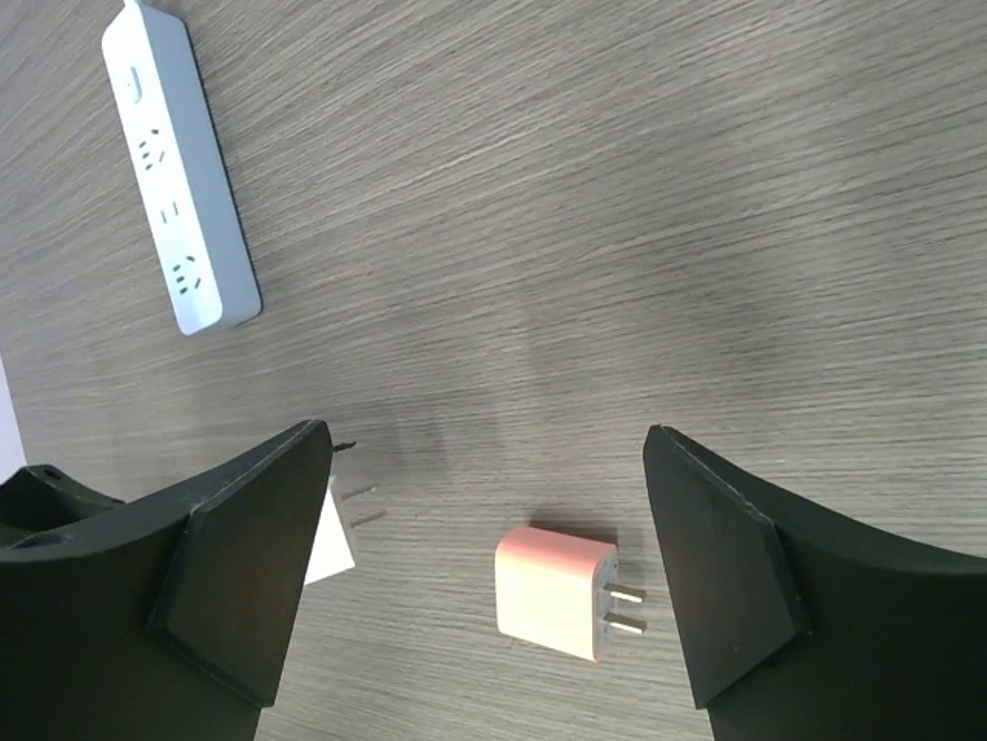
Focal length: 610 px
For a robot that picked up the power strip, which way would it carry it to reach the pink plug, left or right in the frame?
Right.
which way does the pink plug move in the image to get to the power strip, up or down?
Up.
